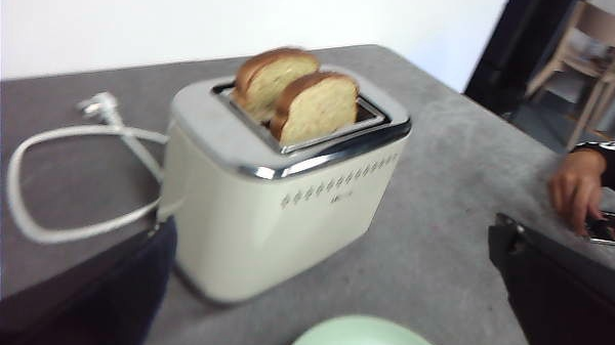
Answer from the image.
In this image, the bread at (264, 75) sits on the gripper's left.
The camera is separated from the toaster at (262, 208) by 40.1 cm.
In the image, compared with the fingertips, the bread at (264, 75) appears higher.
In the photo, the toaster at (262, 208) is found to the left of the gripper.
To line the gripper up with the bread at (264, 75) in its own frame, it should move 6.9 cm to the left and 3.1 cm down.
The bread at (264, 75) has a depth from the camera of 45.4 cm.
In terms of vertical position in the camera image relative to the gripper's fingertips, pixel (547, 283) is further down.
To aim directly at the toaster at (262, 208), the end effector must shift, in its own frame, down.
